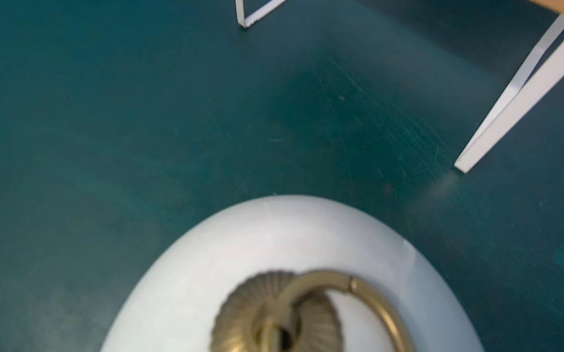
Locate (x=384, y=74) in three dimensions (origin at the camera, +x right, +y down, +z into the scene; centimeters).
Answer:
(12.0, -11.2, 36.2)

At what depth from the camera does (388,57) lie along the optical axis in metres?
0.375

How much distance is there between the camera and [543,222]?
283 millimetres

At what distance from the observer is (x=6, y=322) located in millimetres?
236

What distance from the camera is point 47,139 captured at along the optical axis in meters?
0.309

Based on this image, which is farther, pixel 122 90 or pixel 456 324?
pixel 122 90

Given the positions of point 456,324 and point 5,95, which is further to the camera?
point 5,95

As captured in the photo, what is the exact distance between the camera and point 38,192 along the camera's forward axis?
283 mm

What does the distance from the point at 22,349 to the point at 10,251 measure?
0.075 m

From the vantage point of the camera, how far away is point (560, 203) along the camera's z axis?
291mm

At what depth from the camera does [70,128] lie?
31.5 centimetres

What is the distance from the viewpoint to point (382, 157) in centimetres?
30.9

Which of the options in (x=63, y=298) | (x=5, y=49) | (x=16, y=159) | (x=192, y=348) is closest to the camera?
(x=192, y=348)

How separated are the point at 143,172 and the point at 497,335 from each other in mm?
314

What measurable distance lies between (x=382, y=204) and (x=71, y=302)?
0.261 m

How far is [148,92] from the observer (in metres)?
0.339

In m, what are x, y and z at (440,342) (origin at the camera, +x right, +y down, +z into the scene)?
(0.031, 0.030, 0.064)

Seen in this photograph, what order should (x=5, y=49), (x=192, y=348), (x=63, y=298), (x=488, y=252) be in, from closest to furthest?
(x=192, y=348)
(x=63, y=298)
(x=488, y=252)
(x=5, y=49)

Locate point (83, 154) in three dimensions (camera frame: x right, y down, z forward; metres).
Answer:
(-0.192, -0.020, 0.301)

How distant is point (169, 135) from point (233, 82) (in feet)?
0.301

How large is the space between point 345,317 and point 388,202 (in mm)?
241

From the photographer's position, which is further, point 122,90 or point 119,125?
point 122,90

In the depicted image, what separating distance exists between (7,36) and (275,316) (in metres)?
0.500
